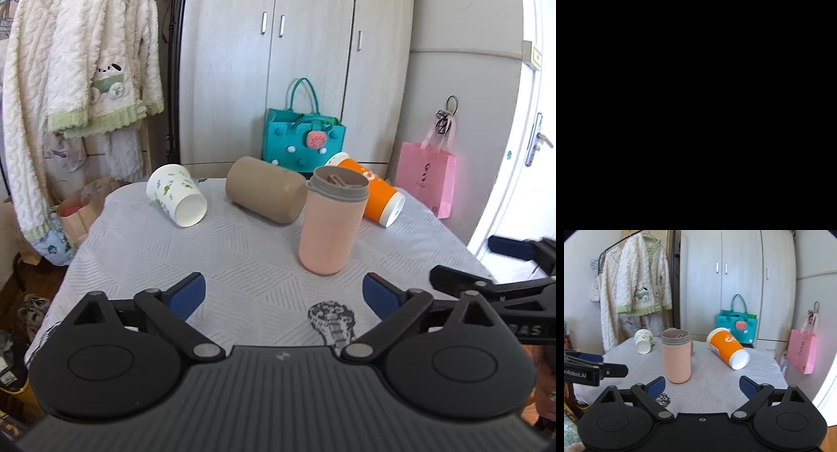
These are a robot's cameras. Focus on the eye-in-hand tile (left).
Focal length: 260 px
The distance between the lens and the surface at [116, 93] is 54.8 cm.
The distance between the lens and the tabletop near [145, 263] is 26.9 cm.
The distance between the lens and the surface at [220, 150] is 103.3 cm.
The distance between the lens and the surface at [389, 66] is 101.5 cm.
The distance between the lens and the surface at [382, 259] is 32.4 cm.
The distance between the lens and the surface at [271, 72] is 91.8 cm.
